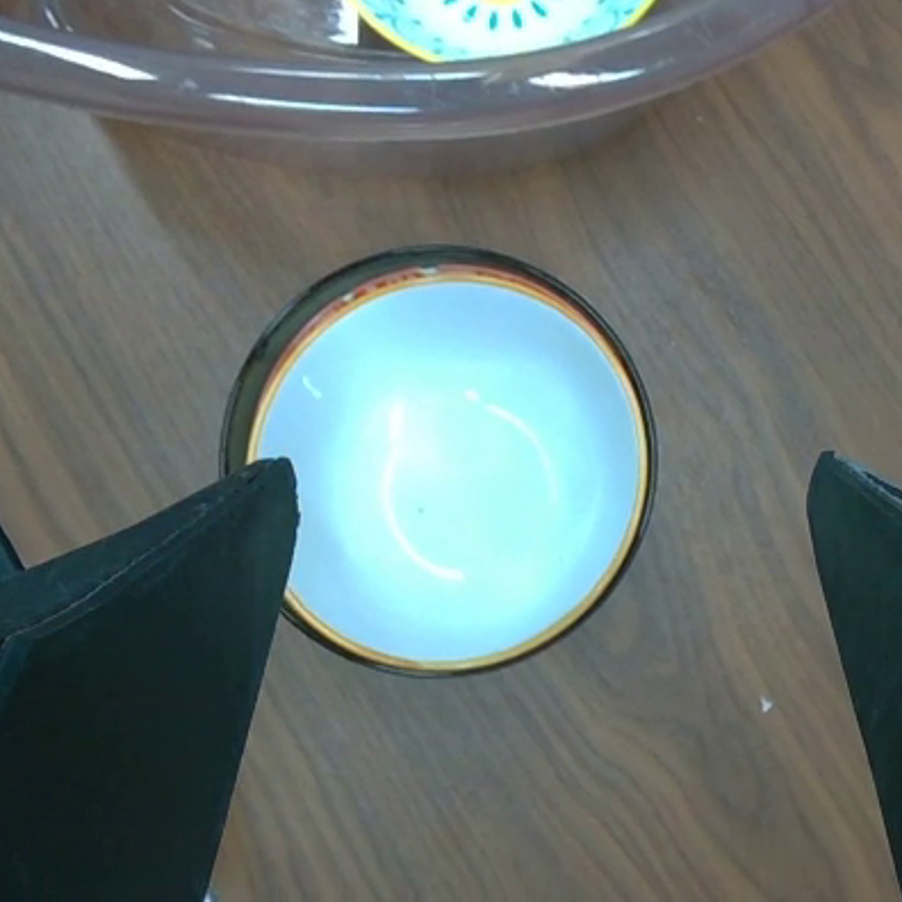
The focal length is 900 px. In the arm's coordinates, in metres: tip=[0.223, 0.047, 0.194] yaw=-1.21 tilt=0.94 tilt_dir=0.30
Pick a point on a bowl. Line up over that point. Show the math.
Bowl: at (456, 411)
Where the gripper would land: (520, 451)
Error right in the image ≈ -0.019 m
Error up in the image ≈ 0.012 m
Image right, in the arm's axes = (cos(yaw), sin(yaw)) = (cos(-1.21), sin(-1.21)) = (0.353, -0.936)
Image up, in the arm's axes = (-sin(yaw), cos(yaw)) = (0.936, 0.353)
Move = error right * image right + error up * image up = -0.019 * (0.353, -0.936) + 0.012 * (0.936, 0.353) = (0.005, 0.022) m
Goal = tip + move = (0.223, 0.047) + (0.005, 0.022) = (0.228, 0.069) m
Distance to move = sqrt(0.005^2 + 0.022^2) = 0.023 m
Lined up to begin with (within 0.02 m)? 0.023 >= 0.02, so no
